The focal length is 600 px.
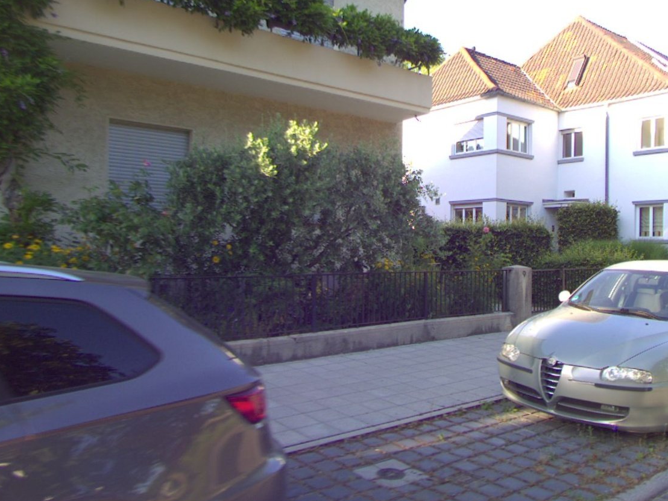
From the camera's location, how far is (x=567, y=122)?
77.8 ft

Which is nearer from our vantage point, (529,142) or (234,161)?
(234,161)

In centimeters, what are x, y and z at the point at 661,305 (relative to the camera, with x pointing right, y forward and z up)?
(352, 621, -57)

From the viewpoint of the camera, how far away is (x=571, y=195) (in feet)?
77.5

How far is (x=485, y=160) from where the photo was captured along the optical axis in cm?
2202

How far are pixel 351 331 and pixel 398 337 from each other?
878 millimetres

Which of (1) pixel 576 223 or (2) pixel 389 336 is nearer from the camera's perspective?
(2) pixel 389 336

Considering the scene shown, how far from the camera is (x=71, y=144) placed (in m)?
8.73

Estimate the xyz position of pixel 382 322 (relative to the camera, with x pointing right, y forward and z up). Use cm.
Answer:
(70, 849, -98)

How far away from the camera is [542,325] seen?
5403 mm

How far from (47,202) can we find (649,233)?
20362mm

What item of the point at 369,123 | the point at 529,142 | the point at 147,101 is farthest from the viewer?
the point at 529,142

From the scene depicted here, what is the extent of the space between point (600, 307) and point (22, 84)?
680 centimetres

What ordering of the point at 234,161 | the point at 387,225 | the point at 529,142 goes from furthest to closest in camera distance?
the point at 529,142 → the point at 387,225 → the point at 234,161

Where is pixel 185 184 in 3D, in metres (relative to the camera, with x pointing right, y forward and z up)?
(-1.83, 7.54, 0.78)

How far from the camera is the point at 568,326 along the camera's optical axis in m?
5.26

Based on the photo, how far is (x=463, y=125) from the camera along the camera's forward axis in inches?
911

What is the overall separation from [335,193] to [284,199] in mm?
950

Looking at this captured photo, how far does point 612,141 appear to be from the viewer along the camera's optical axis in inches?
873

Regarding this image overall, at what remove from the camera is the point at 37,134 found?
828cm

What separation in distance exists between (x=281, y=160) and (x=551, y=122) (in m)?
18.9

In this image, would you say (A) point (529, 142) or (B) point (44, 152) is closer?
(B) point (44, 152)

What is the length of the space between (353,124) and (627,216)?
1467cm
